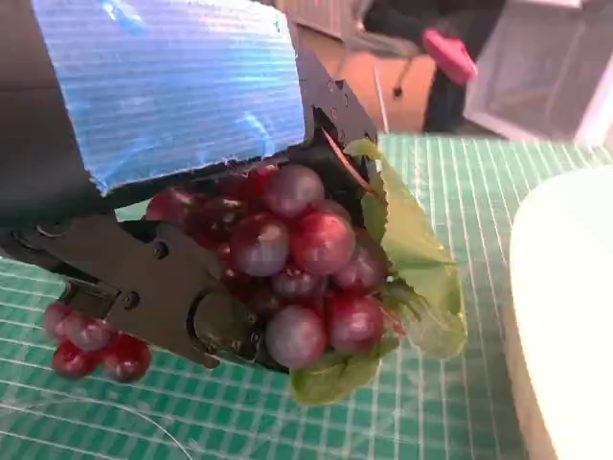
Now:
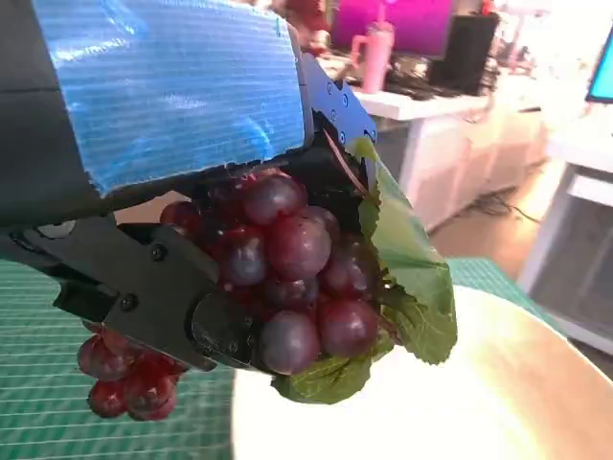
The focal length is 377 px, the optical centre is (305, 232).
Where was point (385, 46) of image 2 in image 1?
out of view
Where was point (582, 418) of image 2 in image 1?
out of view
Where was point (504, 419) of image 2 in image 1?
out of view
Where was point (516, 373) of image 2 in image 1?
out of view
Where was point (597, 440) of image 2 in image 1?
out of view
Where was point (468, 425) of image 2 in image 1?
out of view
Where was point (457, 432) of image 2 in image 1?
out of view
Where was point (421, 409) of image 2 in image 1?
out of view
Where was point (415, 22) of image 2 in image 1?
out of view
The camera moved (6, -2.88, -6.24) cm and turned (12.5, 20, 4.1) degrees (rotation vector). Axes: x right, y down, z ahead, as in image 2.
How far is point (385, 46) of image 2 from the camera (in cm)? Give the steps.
In image 1: out of view, so can't triangulate
Depth ≈ 178.1 cm
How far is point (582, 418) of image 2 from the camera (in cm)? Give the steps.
In image 1: out of view, so can't triangulate
Depth ≈ 25.5 cm
